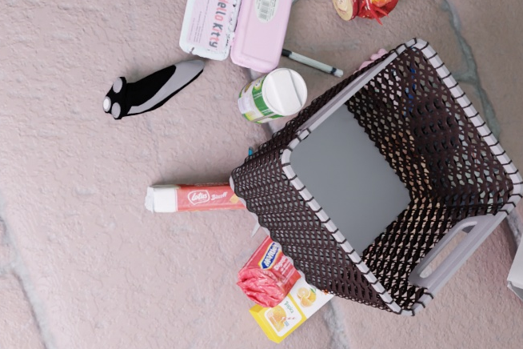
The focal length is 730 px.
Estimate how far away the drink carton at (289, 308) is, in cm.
112.6
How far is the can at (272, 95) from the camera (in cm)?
108.0
